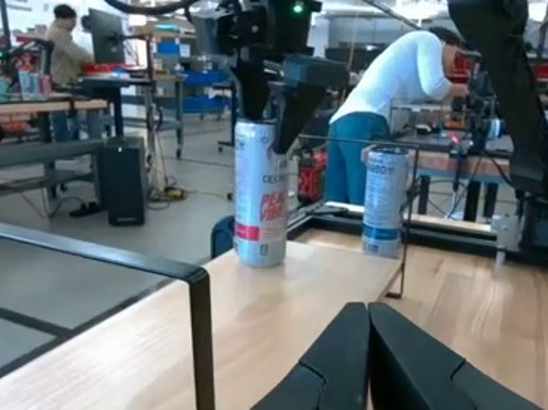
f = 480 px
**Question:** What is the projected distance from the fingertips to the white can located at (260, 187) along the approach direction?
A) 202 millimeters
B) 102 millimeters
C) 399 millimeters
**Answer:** C) 399 millimeters

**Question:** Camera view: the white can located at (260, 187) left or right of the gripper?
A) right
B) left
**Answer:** B) left

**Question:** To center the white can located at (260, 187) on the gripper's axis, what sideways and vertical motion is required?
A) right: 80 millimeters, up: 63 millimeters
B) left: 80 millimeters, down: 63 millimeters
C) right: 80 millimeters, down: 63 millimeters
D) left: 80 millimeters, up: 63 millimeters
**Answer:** B) left: 80 millimeters, down: 63 millimeters

